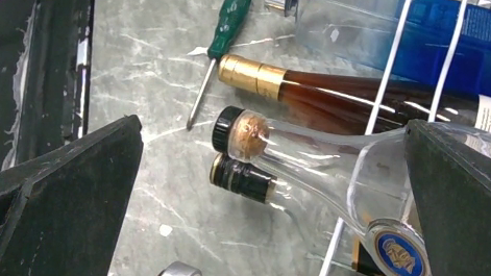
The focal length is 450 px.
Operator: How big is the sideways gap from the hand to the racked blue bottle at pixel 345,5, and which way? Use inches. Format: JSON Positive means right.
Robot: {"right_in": 2.1}
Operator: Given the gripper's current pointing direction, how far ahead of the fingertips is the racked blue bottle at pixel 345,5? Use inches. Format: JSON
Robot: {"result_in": 8.3}
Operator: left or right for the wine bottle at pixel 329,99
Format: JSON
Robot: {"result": "right"}
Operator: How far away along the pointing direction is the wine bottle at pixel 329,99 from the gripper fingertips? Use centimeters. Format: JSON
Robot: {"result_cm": 14.7}
